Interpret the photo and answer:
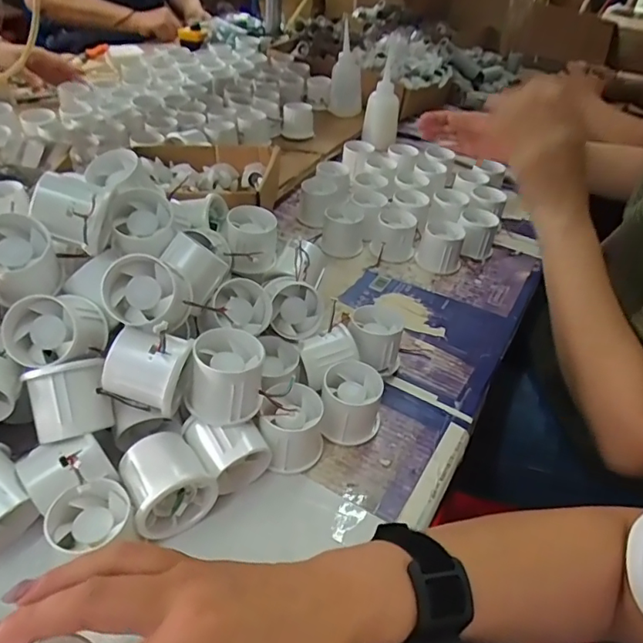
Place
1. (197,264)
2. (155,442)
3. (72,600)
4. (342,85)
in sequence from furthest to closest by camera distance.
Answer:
(342,85)
(197,264)
(155,442)
(72,600)

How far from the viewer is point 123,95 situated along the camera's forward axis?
91.5 cm

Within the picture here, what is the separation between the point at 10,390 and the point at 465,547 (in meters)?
0.315

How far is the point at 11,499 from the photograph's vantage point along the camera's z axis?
33.9 cm

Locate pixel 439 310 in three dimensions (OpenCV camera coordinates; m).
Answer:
(0.137, -0.013, 0.602)

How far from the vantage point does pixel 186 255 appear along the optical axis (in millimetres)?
412

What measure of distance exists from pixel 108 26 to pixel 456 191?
123.5 centimetres

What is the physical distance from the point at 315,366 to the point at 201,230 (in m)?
0.187

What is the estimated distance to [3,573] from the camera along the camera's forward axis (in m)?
0.337

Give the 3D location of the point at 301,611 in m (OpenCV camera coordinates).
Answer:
(-0.009, 0.135, 0.240)

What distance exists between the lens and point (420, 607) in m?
0.268

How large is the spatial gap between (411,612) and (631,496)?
0.480 metres

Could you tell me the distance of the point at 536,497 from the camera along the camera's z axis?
66.7cm

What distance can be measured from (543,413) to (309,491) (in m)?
0.382

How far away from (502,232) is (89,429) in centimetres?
61.6

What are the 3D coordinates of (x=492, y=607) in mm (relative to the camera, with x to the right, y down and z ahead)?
(100, 166, 302)

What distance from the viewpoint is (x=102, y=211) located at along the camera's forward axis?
0.396 m

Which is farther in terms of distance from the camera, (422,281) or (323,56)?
(323,56)

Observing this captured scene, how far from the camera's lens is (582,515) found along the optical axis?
34.0 centimetres

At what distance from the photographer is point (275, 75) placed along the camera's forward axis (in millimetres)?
1070

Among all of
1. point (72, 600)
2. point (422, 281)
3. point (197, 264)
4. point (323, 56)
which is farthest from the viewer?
point (323, 56)

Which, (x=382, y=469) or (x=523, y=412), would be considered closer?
(x=382, y=469)
